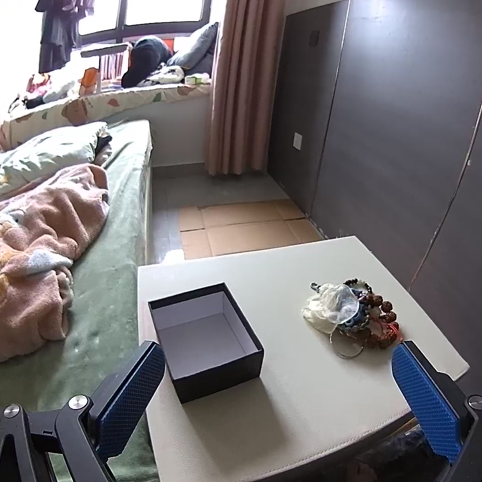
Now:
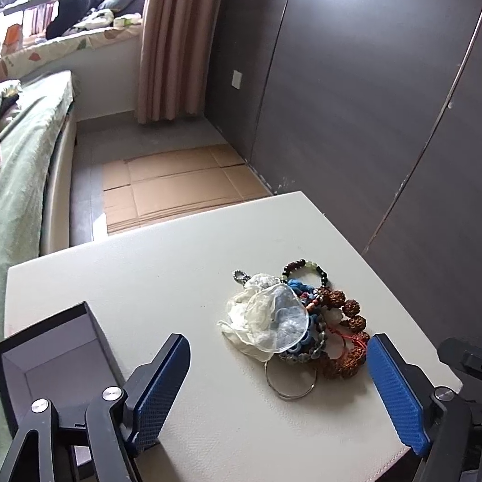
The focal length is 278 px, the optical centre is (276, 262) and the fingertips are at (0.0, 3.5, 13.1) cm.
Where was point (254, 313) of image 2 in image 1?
[325, 301]
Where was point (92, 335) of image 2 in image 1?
[219, 309]
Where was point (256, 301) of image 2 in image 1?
[327, 294]
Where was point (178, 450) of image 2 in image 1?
[270, 381]
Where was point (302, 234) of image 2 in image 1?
[356, 265]
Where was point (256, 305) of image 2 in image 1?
[327, 296]
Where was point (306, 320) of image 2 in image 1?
[358, 306]
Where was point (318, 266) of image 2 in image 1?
[365, 283]
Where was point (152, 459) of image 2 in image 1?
[252, 385]
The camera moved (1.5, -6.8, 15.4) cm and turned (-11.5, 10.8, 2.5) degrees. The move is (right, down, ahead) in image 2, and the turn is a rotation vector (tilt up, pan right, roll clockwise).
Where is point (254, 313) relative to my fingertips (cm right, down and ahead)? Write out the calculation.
Match in image 1: (325, 301)
Lens distortion: small
Corrected for the turn = (325, 301) rotated by (11.5, -10.8, -2.5) degrees = (272, 244)
Parallax in y = 244 − 313 = -69 px
Pixels from centre = 244 − 262 = -18 px
Depth = (focal length × move down − pixels from centre × move ahead) ÷ parallax = (278 × (-6.8) − (-18) × 15.4) ÷ (-69) = (-1890.4 − (-277.2)) ÷ (-69) = -1613.2 ÷ (-69) = 23.4 cm
Right of the camera = (x − centre x) × depth ÷ focal length = (254 − 276) × 23.4 ÷ 278 = -1.9 cm
Down from the camera = (y − centre y) × depth ÷ focal length = (313 − 262) × 23.4 ÷ 278 = 4.3 cm
Offset = (right, down, depth) − fingertips = (-1.9, 4.3, 23.4) − (0.0, 3.5, 13.1) = (-1.9, 0.8, 10.3) cm
Between the fingers? no
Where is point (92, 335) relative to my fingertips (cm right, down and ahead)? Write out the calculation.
Match in image 1: (219, 309)
Lens distortion: too large to triangulate
Depth ≈ 20.0 cm
Right of the camera ≈ -16.3 cm
Down from the camera ≈ 6.4 cm
Offset = (right, down, depth) − fingertips = (-16.3, 6.4, 20.0) − (0.0, 3.5, 13.1) = (-16.3, 2.9, 6.9) cm
Between the fingers? no
